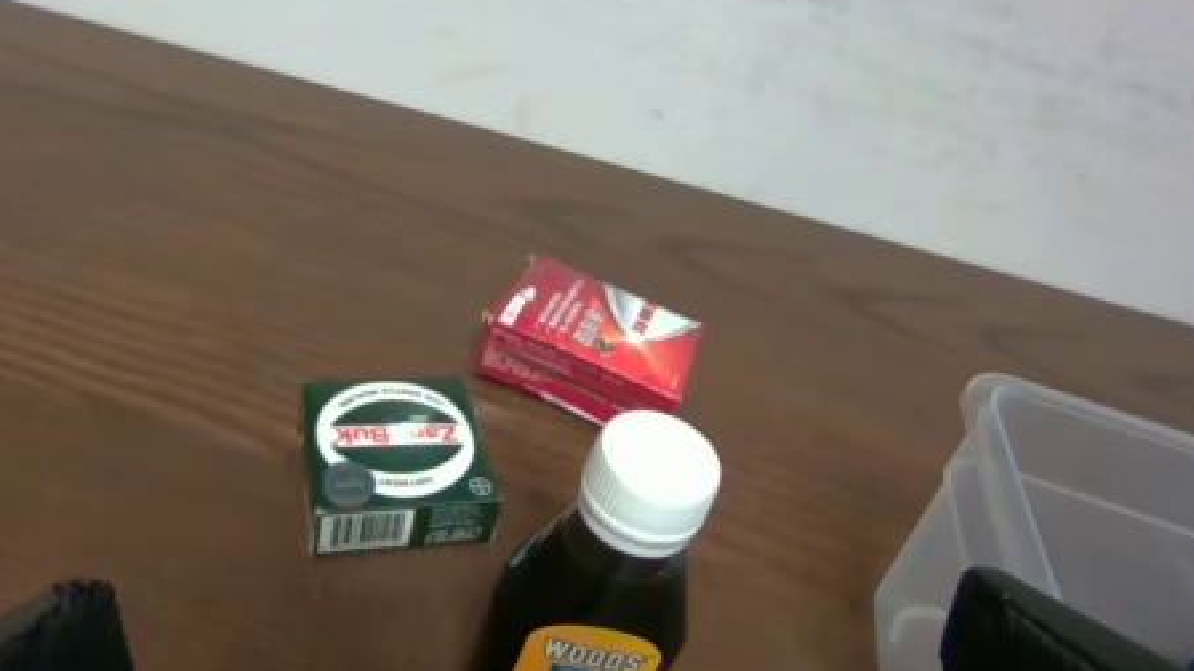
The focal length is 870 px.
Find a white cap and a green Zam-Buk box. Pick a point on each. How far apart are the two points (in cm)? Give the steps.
White cap: at (654, 469), depth ≈ 19.5 cm
Green Zam-Buk box: at (406, 493), depth ≈ 28.6 cm
Gap in the image plane ≈ 7.1 cm
Depth gap = 28.6 − 19.5 = 9.1 cm
Total distance = √(gap in the image plane² + depth gap²) = √(7.1² + 9.1²) = 11.5 cm
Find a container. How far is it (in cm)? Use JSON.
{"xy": [1182, 536], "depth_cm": 31.1}
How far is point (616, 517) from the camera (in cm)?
19.5
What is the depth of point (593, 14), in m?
0.541
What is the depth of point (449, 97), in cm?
58.8
